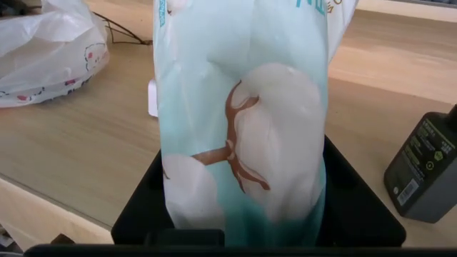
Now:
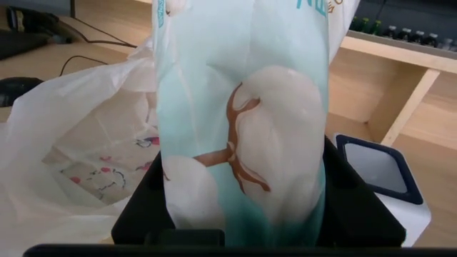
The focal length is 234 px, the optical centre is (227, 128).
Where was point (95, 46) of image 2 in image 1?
hidden
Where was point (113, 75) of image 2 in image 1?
[26, 25]
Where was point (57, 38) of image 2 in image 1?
[11, 10]
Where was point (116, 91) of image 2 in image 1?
[33, 40]
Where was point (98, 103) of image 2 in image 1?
[15, 48]
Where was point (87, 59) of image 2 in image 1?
hidden
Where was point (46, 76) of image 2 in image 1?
out of view
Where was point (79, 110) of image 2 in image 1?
out of view
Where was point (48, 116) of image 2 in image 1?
out of view
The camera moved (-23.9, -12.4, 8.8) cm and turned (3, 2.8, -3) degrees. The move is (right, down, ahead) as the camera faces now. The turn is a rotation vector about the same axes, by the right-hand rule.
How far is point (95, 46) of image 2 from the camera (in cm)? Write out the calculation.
Match in image 1: hidden, so can't triangulate
Depth: about 67.4 cm
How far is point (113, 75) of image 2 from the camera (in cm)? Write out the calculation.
Match in image 1: (26, 25)
Lens distortion: small
Corrected for the turn = (26, 25) rotated by (-3, -2.8, 3) degrees = (16, 24)
Shift in x = 16 - 113 = -97 px
Pixels from centre = 16 - 227 = -211 px
Depth = (focal length * move right - pixels from centre * move ahead) / shift = (234 * (-23.9) - (-211) * 8.8) / (-97) = (-5592.6 - (-1856.8)) / (-97) = -3735.8 / (-97) = 38.5 cm
